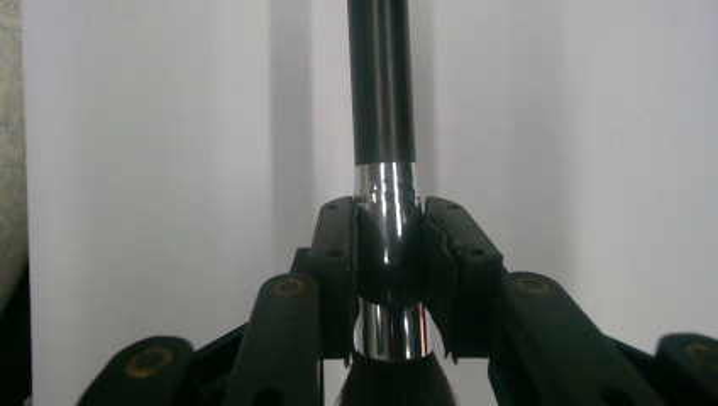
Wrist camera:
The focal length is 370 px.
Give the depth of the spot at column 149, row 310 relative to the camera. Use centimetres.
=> 16.9 centimetres
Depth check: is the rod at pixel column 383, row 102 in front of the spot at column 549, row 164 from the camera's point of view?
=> Yes
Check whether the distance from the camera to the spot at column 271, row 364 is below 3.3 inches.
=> Yes
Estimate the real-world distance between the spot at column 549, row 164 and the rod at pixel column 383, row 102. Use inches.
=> 4.9 inches
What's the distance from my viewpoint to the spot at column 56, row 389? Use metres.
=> 0.169 metres
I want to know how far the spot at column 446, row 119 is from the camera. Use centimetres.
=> 17.2 centimetres
